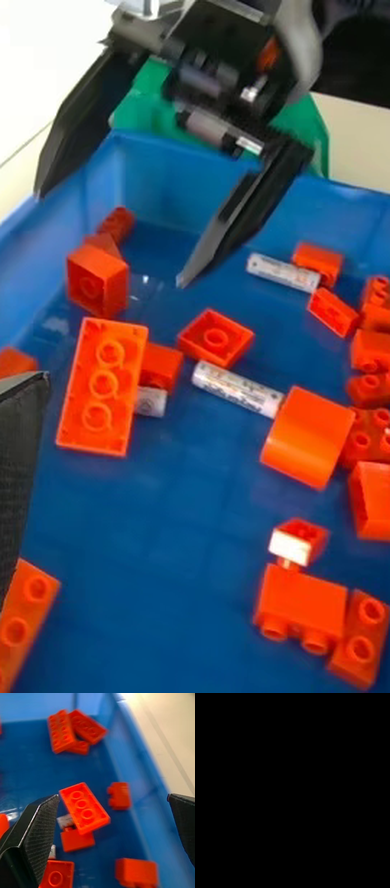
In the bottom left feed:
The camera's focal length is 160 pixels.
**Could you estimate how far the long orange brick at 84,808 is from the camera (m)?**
0.155 m, roughly.

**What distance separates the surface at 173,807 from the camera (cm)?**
I'd estimate 9.5 cm.

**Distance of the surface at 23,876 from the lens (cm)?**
Estimated at 6.0 cm.

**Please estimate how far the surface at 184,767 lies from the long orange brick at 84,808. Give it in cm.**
It comes to 17.1 cm.

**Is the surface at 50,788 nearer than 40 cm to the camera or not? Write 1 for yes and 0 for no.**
1

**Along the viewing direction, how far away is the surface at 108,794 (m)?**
About 0.190 m from the camera.

